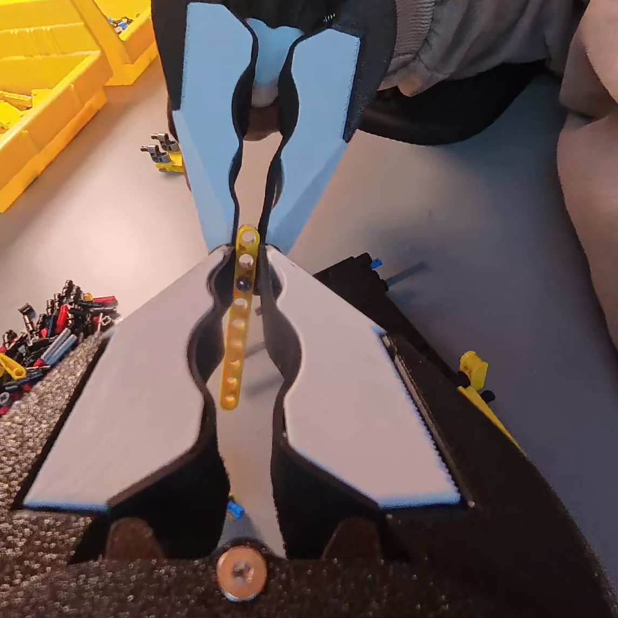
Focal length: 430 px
Depth to the surface at (285, 440), please. I need it in cm. 7.4
Work out how far the surface at (432, 27) is from the camera's viewpoint. I need it in cm. 27.9
distance camera the surface at (91, 234)
I need it in cm. 33.1
How far is the surface at (335, 463) located from the surface at (482, 233) (cm)? 24.8
